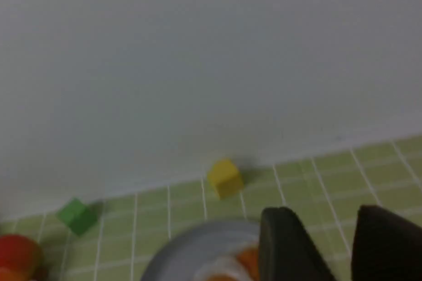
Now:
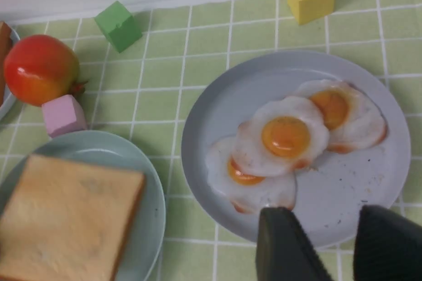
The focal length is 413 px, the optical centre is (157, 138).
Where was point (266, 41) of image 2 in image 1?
[197, 214]
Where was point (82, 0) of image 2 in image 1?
[46, 197]
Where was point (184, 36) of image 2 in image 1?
[132, 217]
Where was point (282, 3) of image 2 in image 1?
[206, 185]
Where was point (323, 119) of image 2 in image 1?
[248, 273]
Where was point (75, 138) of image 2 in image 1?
out of view
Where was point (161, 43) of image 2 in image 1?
[114, 225]
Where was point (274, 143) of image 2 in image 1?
out of view
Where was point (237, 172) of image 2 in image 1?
out of view
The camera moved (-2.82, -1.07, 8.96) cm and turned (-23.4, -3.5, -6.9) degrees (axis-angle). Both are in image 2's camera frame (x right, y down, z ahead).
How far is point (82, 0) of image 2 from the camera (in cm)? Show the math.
Same point in image 1: (46, 197)
Lens distortion: small
With the camera's turn undone = (46, 197) rotated by (23.4, 3.5, 6.9) degrees = (74, 13)
Disparity in y = 13 − 0 = 13 px
Pixels from centre = 13 − 138 = -125 px
Depth = (focal length × move down − pixels from centre × move ahead) ÷ disparity = (413 × (-1.07) − (-125) × 8.96) ÷ 13 = (-441.91 − (-1120)) ÷ 13 = 678.09 ÷ 13 = 52.2 cm
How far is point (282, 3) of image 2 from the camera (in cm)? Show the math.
Same point in image 1: (206, 185)
Lens distortion: small
With the camera's turn undone = (206, 185) rotated by (23.4, 3.5, 6.9) degrees = (239, 20)
Disparity in x = 239 − 282 = -43 px
Pixels from centre = 239 − 157 = 82 px
Depth = (focal length × move right − pixels from centre × move ahead) ÷ disparity = (413 × (-2.82) − 82 × 8.96) ÷ (-43) = (-1164.66 − 734.72) ÷ (-43) = -1899.38 ÷ (-43) = 44.2 cm
